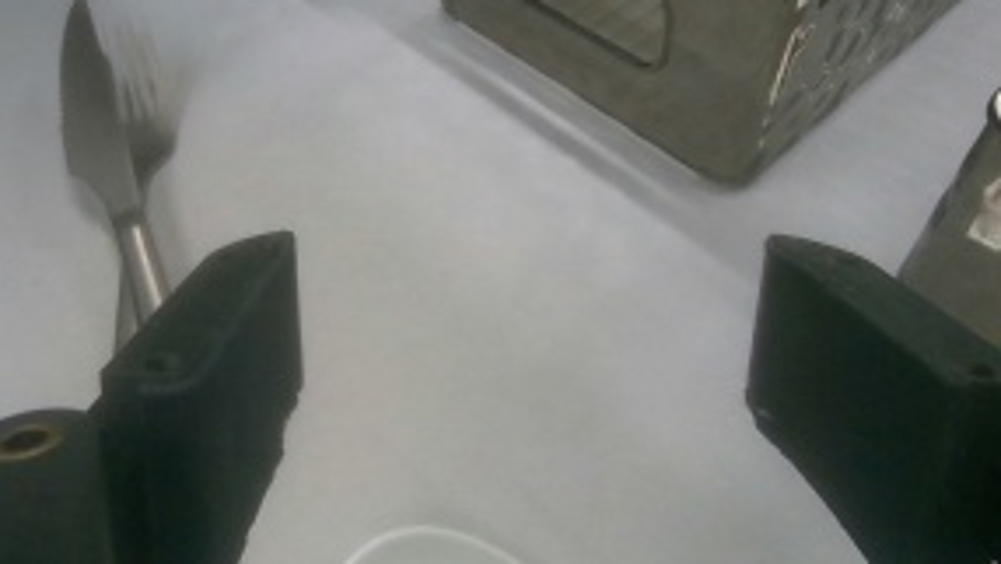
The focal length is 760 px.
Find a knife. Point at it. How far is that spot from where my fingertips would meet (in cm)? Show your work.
Where the fingertips would meet: at (517, 276), depth ≈ 11.2 cm
Knife: at (99, 162), depth ≈ 25.9 cm
Ahead = object depth - fingertip depth = 25.9 - 11.2 = 14.7 cm
Right of the fingertips ≈ -13.1 cm
Down from the fingertips ≈ -3.0 cm
Total distance = sqrt(ahead^2 + right^2 + down^2) = sqrt(14.7^2 + (-13.1)^2 + (-3.0)^2) = 19.9 cm
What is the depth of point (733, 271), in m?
0.228
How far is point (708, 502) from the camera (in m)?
0.187
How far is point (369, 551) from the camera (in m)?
0.166
